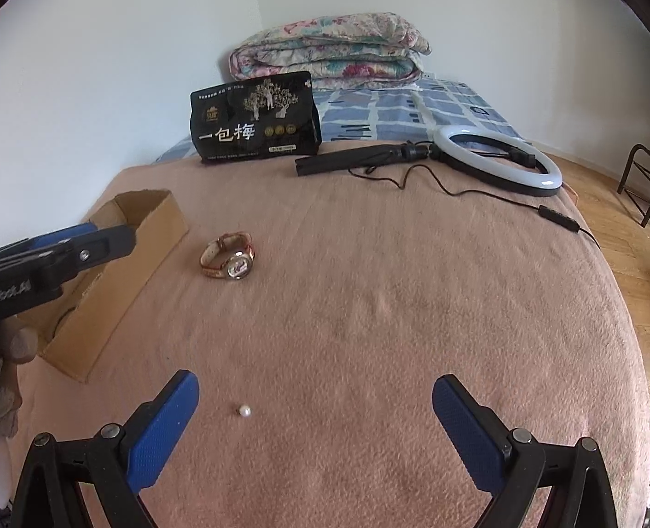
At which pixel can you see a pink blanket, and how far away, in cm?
(403, 320), 22.6 cm

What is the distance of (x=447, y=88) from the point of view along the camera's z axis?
0.98 meters

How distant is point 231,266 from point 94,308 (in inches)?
6.19

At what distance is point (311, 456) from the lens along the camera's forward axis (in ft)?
0.52

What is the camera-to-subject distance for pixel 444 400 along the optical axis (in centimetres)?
9.3

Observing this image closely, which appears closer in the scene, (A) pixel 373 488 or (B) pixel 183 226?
(A) pixel 373 488

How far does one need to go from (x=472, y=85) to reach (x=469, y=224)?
1.36m

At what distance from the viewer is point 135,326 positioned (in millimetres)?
250

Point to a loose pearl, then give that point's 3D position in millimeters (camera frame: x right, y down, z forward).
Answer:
(244,411), at (-58, 107, 180)

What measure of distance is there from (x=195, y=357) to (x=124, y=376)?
0.09 meters

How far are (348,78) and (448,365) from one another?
1053 millimetres

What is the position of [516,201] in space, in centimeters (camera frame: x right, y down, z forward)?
(27.4, -9.5, 33.2)

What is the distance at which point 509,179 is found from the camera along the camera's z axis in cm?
33.7

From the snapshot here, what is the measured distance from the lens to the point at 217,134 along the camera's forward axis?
1.498 ft

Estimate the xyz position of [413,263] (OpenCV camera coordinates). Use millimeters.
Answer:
(87, -1, 268)

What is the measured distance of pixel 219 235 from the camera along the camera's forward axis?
0.34 metres

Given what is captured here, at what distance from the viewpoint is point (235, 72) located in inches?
35.26

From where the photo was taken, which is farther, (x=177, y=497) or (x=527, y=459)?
(x=177, y=497)

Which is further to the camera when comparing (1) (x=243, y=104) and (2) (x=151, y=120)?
(2) (x=151, y=120)
